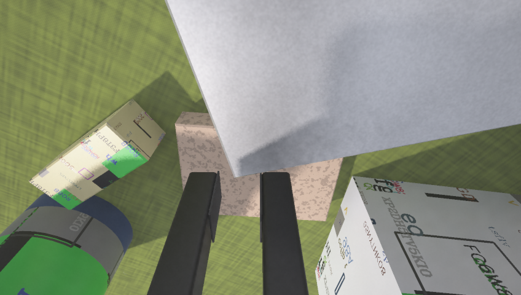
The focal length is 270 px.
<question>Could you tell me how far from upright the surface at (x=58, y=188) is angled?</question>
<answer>90°</answer>
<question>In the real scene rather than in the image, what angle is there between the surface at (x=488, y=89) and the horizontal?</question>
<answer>0°</answer>
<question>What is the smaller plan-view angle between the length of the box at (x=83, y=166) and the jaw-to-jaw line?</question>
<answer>34°</answer>
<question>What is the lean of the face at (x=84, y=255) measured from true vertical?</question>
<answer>0°</answer>
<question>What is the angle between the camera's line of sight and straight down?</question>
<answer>33°</answer>
